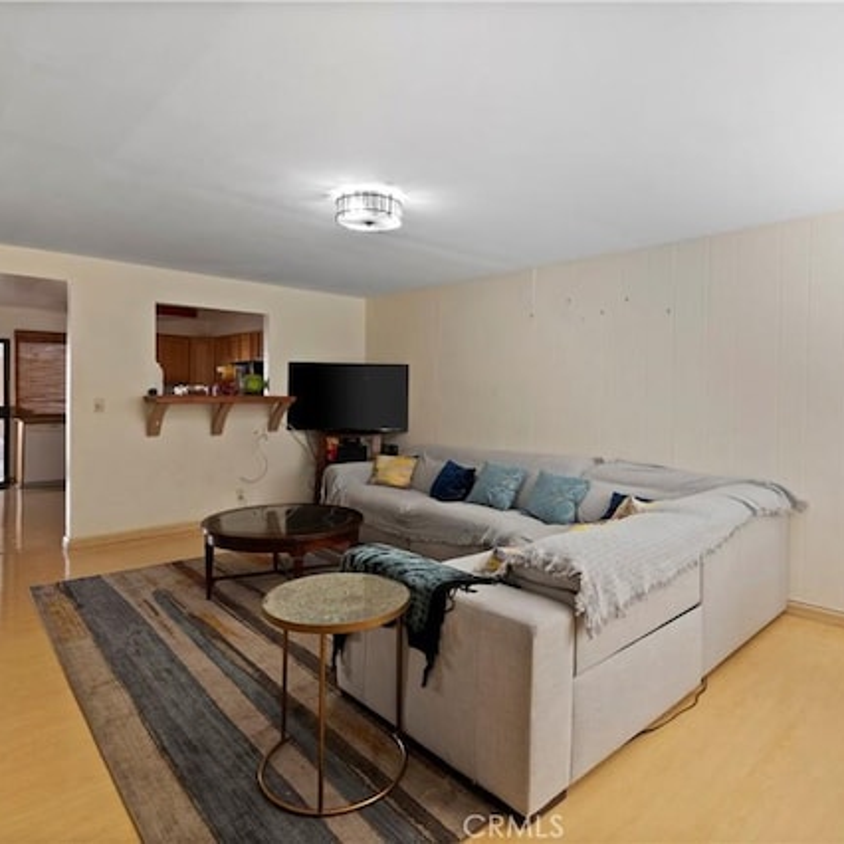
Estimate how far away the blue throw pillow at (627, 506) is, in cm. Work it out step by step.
Endpoints: (601, 519), (652, 501)
Real span ≈ 34.5 cm
Span in the image = sqrt((652 - 601)^2 + (519 - 501)^2) = 54 px
Focal length ≈ 570 px
Depth = focal length * real span / span in the image = 570 * 34.5 / 54 = 364.2 cm
